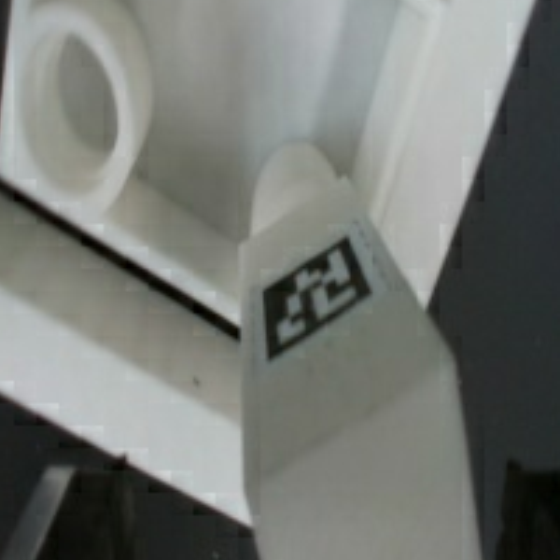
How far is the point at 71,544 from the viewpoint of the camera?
0.236 feet

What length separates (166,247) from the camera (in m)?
0.14

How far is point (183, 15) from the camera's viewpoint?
137 millimetres

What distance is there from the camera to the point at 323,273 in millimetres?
96

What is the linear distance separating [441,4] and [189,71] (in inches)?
3.00

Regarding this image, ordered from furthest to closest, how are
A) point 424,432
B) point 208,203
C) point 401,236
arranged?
1. point 208,203
2. point 401,236
3. point 424,432

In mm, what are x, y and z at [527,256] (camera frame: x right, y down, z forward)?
(94, -5, 167)

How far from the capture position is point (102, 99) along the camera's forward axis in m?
0.14

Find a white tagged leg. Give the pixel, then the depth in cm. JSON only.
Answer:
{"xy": [340, 376], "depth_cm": 7.5}

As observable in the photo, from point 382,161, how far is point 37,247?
109mm

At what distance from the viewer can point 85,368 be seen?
13.7 cm

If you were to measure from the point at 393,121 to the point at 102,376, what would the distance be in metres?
0.10

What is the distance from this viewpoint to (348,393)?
0.07 meters

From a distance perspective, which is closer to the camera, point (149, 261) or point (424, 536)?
point (424, 536)

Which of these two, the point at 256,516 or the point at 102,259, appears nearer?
the point at 256,516

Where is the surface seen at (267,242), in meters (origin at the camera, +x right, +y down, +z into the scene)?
(-0.003, -0.006, 0.117)

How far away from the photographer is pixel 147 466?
5.78 inches

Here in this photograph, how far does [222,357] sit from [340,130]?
5.9 centimetres

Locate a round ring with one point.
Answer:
(40, 96)
